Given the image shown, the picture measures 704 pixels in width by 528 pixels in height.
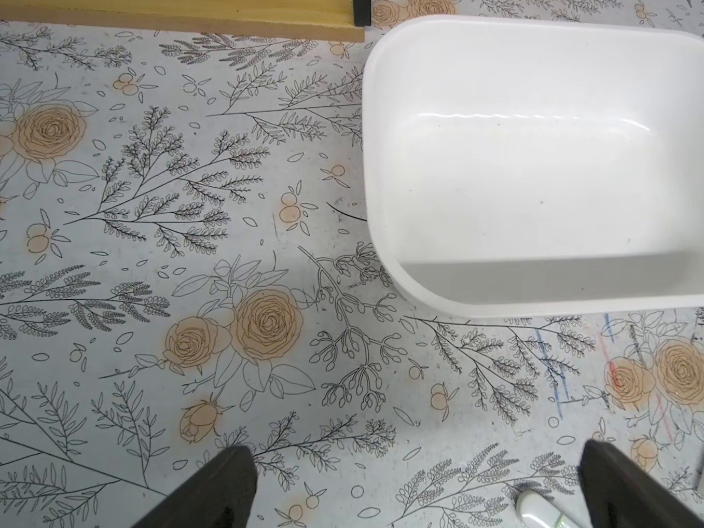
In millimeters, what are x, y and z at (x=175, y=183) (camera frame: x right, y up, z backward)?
(-106, 47, -237)

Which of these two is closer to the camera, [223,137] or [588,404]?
[588,404]

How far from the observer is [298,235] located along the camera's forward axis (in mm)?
226

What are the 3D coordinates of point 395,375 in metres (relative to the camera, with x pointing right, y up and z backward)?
(0.026, -0.060, -0.201)

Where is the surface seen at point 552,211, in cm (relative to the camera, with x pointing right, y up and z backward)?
(13.8, 3.3, -22.0)

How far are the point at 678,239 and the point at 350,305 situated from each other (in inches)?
9.15

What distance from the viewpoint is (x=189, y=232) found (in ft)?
0.75

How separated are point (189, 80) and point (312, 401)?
0.21 metres

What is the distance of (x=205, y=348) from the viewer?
0.687 ft

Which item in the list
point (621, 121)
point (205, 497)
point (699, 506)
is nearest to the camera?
point (205, 497)

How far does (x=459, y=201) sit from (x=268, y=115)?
141 millimetres

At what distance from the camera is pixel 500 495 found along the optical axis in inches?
7.16

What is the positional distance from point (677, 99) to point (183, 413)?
385 millimetres

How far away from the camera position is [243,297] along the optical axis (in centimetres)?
21.7

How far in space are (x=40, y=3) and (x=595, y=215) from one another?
15.60 inches

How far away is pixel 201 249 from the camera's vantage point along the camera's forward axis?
0.739ft

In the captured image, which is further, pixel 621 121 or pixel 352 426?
pixel 621 121

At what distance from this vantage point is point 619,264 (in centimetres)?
20.8

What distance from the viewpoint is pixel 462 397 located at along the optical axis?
196 mm

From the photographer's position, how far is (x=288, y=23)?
26.2 cm

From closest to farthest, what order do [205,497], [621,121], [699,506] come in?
1. [205,497]
2. [699,506]
3. [621,121]

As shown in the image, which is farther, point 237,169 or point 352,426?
point 237,169

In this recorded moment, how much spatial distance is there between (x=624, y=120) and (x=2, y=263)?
1.340 feet
